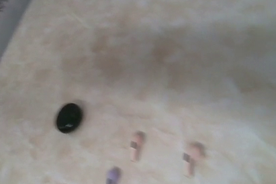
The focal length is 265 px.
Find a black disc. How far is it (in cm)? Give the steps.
Pixel: (69, 117)
Endpoints: (61, 131), (77, 104)
Apparent size = sqrt((77 - 61)**2 + (131 - 104)**2) = 31 px
Actual size ~ 4.7 cm
Depth = focal length * actual size / apparent size = 265 * 4.7 / 31 = 40.2 cm
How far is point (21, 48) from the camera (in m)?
0.648
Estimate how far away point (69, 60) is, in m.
0.496
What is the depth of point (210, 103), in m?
0.293
